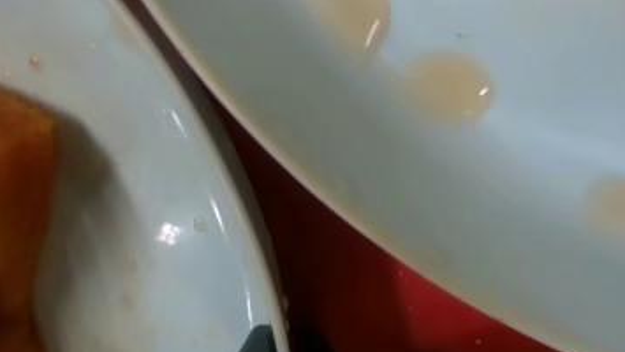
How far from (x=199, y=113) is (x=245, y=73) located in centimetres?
1.3

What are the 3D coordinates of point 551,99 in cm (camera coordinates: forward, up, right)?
(7.5, 1.0, 3.1)

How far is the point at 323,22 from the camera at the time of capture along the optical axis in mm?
77

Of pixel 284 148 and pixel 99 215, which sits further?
pixel 99 215

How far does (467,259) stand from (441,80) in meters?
0.024

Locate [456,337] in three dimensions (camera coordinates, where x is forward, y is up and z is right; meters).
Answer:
(0.096, -0.026, 0.023)

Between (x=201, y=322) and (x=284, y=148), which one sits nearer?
(x=284, y=148)

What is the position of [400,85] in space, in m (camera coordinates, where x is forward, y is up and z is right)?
(0.077, 0.012, 0.012)

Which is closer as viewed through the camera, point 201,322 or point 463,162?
point 463,162

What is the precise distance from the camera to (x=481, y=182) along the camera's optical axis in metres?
0.077

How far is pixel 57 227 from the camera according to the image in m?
0.104

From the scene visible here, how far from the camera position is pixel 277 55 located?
7.6 centimetres

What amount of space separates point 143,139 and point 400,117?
4.1 centimetres

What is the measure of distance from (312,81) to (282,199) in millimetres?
23

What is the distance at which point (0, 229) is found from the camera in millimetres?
93

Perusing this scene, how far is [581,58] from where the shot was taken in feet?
0.237

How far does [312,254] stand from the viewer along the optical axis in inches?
3.77

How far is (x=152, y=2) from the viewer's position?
0.071 meters

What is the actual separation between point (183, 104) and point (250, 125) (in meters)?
0.015

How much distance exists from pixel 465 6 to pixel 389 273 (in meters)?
0.044

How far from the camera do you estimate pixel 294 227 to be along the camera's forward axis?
0.094m
